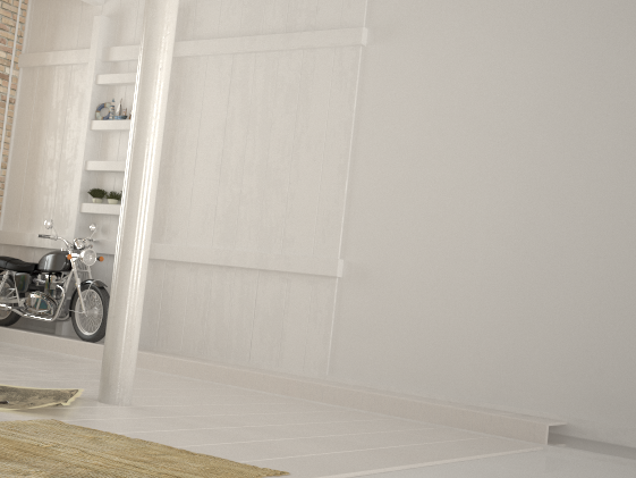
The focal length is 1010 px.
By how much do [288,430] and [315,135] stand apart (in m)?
4.02

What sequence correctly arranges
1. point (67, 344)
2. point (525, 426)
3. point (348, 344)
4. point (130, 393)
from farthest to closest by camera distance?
1. point (67, 344)
2. point (348, 344)
3. point (525, 426)
4. point (130, 393)

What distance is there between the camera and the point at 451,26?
31.9 ft

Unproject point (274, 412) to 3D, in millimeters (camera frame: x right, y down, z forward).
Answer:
(-333, 1330, 7929)

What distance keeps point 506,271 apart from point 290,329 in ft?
6.88

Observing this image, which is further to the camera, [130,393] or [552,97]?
[552,97]

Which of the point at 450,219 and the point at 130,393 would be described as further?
the point at 450,219

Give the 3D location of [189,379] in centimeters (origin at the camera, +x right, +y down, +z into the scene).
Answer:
(-122, 137, 982)

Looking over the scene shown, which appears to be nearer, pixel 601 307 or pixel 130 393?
pixel 130 393

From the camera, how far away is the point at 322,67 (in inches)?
404

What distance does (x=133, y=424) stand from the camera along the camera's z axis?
19.9 feet

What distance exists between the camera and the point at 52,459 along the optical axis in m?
4.43

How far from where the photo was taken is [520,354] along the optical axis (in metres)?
9.11

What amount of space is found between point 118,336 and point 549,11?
485 cm

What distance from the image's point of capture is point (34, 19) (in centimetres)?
1221

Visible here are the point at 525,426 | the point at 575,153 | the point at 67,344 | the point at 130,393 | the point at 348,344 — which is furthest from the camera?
the point at 67,344

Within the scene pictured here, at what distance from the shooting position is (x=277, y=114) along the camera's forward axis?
10432 millimetres

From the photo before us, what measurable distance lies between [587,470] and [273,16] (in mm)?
5436

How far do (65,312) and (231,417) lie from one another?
4478mm

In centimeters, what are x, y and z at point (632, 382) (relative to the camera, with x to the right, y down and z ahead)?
(237, 111, 871)

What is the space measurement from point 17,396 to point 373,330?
161 inches

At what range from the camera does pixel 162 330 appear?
10785 mm

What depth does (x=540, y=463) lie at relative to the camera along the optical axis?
7384 mm
